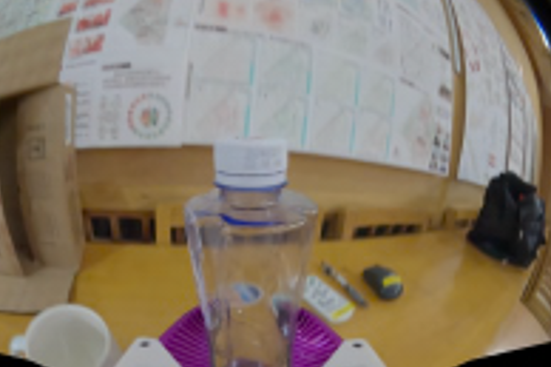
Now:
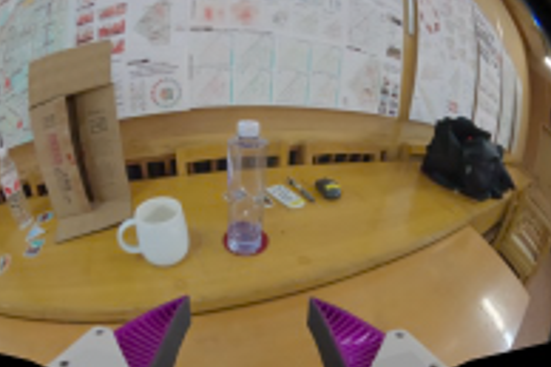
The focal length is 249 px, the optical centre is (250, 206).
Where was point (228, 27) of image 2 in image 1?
[249, 29]
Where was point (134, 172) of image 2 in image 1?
[103, 227]
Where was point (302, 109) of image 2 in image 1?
[343, 161]
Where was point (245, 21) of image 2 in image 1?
[273, 25]
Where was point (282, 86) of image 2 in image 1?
[320, 125]
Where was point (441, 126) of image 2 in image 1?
[496, 185]
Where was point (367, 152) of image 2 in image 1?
[414, 221]
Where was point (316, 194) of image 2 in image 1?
[368, 293]
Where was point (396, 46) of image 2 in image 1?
[446, 86]
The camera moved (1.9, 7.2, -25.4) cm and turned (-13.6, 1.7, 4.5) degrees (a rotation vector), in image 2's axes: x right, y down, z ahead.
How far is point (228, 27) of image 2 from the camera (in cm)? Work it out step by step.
Match in image 1: (249, 29)
Lens distortion: too large to triangulate
Depth by eye ≈ 55.8 cm
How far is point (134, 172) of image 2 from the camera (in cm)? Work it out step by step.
Match in image 1: (103, 227)
Lens distortion: too large to triangulate
Depth by eye ≈ 74.4 cm
